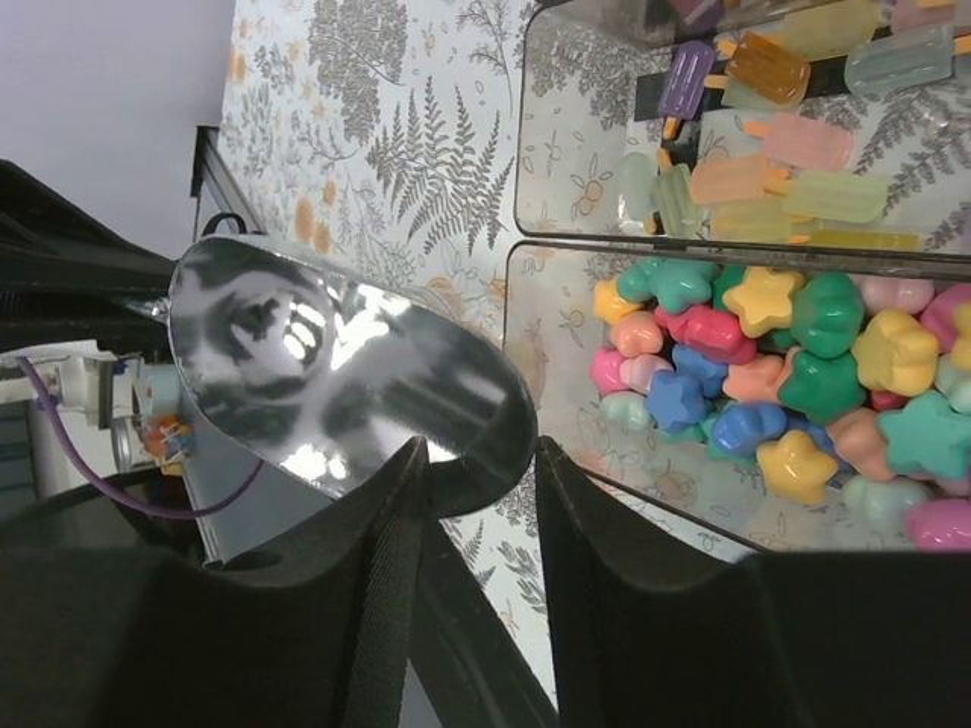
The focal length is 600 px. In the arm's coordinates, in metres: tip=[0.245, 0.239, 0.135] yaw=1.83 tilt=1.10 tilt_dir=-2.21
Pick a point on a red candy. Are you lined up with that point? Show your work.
Red candy: at (706, 329)
Going straight down, the gripper lands at: (480, 447)
Offset right in the picture ≈ 0.006 m
Offset up in the picture ≈ 0.027 m
Picture right, in the arm's axes = (cos(yaw), sin(yaw)) = (cos(1.83), sin(1.83)) = (-0.256, 0.967)
Picture up, in the arm's axes = (-sin(yaw), cos(yaw)) = (-0.967, -0.256)
Move = offset right · picture right + offset up · picture up = 0.006 · (-0.256, 0.967) + 0.027 · (-0.967, -0.256) = (-0.028, -0.001) m
New position = tip + move = (0.245, 0.239) + (-0.028, -0.001) = (0.217, 0.238) m
Length of the move = √((-0.028)² + (-0.001)²) = 0.028 m
Lined up (within 0.02 m)? 0.028 ≥ 0.02, so no
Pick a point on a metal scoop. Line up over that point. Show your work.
Metal scoop: at (311, 363)
Going straight down, the gripper lands at: (480, 447)
Offset right in the picture ≈ -0.042 m
Offset up in the picture ≈ 0.020 m
Picture right, in the arm's axes = (cos(yaw), sin(yaw)) = (cos(1.83), sin(1.83)) = (-0.256, 0.967)
Picture up, in the arm's axes = (-sin(yaw), cos(yaw)) = (-0.967, -0.256)
Move = offset right · picture right + offset up · picture up = -0.042 · (-0.256, 0.967) + 0.020 · (-0.967, -0.256) = (-0.009, -0.046) m
New position = tip + move = (0.245, 0.239) + (-0.009, -0.046) = (0.236, 0.193) m
Length of the move = √((-0.009)² + (-0.046)²) = 0.047 m
Lined up before moving (within 0.02 m)? 0.047 ≥ 0.02, so no
